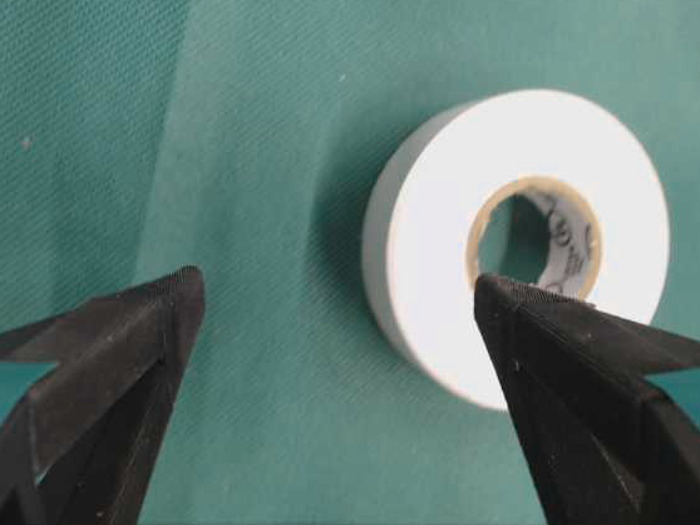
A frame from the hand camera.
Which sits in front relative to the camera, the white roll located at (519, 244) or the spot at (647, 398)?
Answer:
The spot at (647, 398) is closer to the camera.
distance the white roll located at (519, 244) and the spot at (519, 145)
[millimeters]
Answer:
Roughly 34 mm.
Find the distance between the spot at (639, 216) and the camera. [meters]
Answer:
Somewhere near 0.20 m.
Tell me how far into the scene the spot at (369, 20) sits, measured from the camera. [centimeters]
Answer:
The depth is 19 cm.
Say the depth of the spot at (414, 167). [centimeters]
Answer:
18 cm from the camera.
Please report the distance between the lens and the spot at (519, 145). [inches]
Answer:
Its depth is about 7 in.
